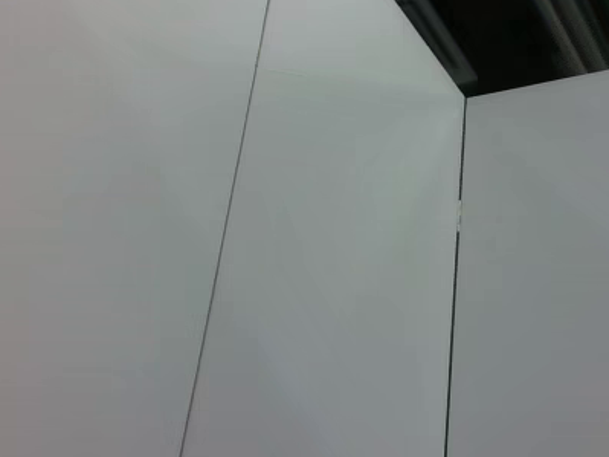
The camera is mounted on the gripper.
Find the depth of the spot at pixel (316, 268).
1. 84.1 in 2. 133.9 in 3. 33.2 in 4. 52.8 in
3.
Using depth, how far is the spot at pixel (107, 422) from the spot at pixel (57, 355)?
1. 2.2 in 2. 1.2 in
1.
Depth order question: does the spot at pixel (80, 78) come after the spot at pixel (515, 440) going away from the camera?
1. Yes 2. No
2.
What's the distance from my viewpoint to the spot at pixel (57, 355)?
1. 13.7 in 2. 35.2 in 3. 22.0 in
3.
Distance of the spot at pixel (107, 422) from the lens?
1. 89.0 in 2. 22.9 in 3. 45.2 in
2.
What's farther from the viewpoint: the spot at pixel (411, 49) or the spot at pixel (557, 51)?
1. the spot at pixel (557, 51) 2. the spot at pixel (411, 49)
1.
